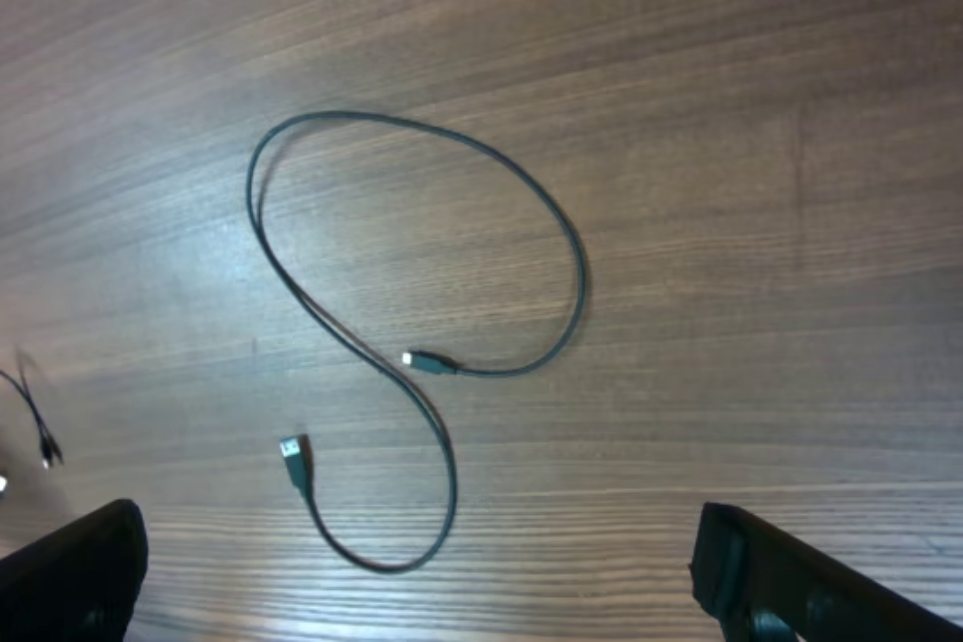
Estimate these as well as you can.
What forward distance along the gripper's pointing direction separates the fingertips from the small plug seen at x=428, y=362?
28.5 centimeters.
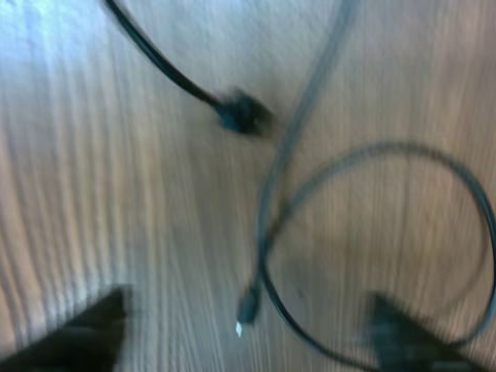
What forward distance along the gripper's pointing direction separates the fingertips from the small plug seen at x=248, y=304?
6.4 centimeters.
